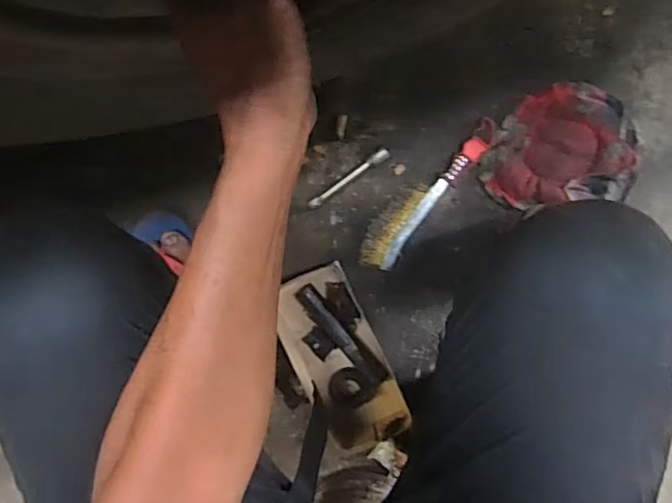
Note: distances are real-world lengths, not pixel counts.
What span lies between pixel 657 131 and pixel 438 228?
29.6cm

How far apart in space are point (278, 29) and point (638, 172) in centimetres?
60.2

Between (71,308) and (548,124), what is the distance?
0.607 m

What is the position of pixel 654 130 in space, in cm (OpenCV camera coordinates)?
(39.7, -15.3, 71.9)

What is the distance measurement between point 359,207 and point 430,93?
0.566ft

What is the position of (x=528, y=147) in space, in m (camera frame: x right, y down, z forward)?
(0.243, -0.132, 0.721)

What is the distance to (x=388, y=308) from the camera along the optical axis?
0.764m

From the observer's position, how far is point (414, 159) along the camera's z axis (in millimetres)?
751

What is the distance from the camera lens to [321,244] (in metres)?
0.757

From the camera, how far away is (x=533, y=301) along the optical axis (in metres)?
0.358

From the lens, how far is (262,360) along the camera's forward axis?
326mm

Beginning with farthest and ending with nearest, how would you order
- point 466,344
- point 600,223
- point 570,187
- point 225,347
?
point 570,187
point 466,344
point 600,223
point 225,347

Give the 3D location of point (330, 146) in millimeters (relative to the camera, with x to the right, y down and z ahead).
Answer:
(-7, -141, 753)

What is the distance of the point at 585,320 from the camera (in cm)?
34.0

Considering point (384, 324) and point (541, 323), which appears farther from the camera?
point (384, 324)

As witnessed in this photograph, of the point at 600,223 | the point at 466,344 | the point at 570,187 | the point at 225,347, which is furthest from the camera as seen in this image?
the point at 570,187

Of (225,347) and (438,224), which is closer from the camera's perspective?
(225,347)

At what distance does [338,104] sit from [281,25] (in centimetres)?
48.4

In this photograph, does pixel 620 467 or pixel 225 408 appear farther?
pixel 620 467

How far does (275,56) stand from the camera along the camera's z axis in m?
0.271

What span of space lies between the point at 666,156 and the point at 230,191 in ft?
2.089

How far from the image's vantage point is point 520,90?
71.9 cm

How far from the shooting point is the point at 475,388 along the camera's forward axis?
0.382m
